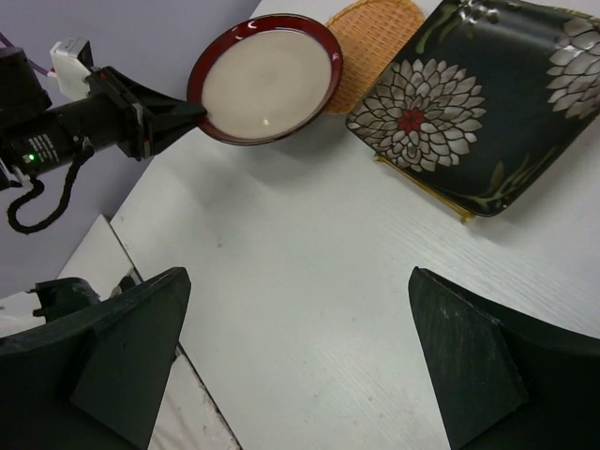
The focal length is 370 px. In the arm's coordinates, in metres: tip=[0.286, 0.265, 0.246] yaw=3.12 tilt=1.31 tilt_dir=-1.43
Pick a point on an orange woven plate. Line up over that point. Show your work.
Orange woven plate: at (371, 28)
Spot straight below the gripper: (433, 335)
Error right in the picture ≈ -0.019 m
Error up in the picture ≈ 0.390 m
Picture right, in the arm's axes = (cos(yaw), sin(yaw)) = (cos(3.12), sin(3.12)) = (-1.000, 0.022)
Picture up, in the arm's axes = (-sin(yaw), cos(yaw)) = (-0.022, -1.000)
Move = error right · picture right + error up · picture up = -0.019 · (-1.000, 0.022) + 0.390 · (-0.022, -1.000) = (0.010, -0.390) m
New position = tip + move = (0.286, 0.265) + (0.010, -0.390) = (0.296, -0.125) m
Distance to move = √(0.010² + (-0.390)²) = 0.390 m
Lined up before moving (within 0.02 m)? 0.390 ≥ 0.02, so no
